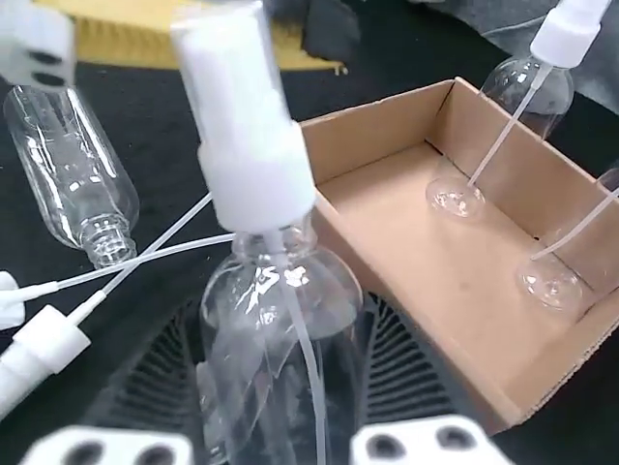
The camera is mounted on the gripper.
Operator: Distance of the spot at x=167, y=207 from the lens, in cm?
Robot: 22.6 centimeters or so.
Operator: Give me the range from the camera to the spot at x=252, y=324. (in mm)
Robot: 101 millimeters or so.
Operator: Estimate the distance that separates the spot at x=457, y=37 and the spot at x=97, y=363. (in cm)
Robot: Close to 38.4 centimeters.
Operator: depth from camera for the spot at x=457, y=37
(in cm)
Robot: I'd estimate 39.6 centimeters.
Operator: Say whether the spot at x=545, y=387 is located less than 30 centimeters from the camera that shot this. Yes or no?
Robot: yes
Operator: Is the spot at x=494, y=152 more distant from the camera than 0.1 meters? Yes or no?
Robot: yes
